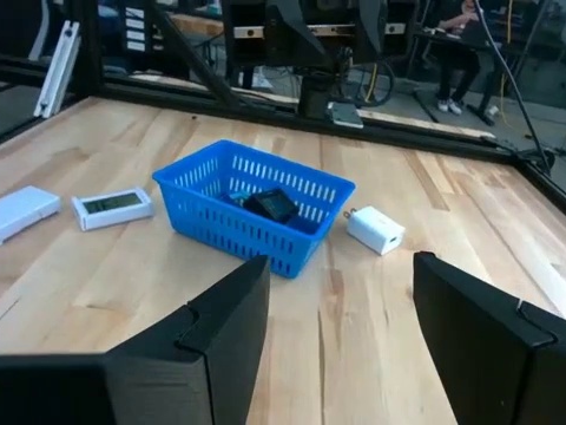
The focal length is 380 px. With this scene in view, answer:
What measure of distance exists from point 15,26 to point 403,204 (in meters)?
0.672

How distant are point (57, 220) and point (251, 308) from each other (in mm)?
332

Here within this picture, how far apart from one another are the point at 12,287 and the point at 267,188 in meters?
0.227

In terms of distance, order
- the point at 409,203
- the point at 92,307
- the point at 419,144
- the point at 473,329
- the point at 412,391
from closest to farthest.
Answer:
the point at 473,329
the point at 412,391
the point at 92,307
the point at 409,203
the point at 419,144

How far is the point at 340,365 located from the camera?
0.263 metres

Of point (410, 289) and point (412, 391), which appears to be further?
point (410, 289)

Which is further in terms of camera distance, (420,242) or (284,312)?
(420,242)

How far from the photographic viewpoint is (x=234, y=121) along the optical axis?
62.9 centimetres

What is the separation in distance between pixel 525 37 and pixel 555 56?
16.19 inches

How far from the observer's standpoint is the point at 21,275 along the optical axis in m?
0.296

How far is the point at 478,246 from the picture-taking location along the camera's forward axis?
0.411 meters

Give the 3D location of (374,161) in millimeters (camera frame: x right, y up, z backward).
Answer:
(139, 77, -571)

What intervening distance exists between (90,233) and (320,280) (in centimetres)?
20.4

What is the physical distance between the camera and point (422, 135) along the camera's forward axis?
0.665 meters

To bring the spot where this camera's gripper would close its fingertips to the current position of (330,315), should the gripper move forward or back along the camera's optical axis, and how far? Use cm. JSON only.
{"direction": "forward", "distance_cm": 19.3}

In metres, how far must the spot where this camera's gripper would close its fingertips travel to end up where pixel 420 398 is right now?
0.190

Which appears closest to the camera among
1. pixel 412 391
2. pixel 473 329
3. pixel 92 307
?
pixel 473 329

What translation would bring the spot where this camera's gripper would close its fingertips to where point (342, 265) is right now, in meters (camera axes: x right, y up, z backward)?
(0.037, -0.031, -0.247)

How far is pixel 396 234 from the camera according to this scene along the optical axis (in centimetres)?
37.4

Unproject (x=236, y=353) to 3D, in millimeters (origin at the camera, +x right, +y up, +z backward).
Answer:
(-9, -27, -75)

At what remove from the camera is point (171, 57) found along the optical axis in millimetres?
1652

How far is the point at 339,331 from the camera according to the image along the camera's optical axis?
0.288m

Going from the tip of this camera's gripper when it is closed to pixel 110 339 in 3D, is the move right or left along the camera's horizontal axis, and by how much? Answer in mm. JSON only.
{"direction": "left", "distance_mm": 131}

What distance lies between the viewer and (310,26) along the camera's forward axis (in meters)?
0.359

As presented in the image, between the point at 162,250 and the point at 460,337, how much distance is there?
29.8cm

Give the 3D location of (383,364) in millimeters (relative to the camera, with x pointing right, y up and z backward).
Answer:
(72, -108, -268)

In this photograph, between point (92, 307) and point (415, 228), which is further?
point (415, 228)
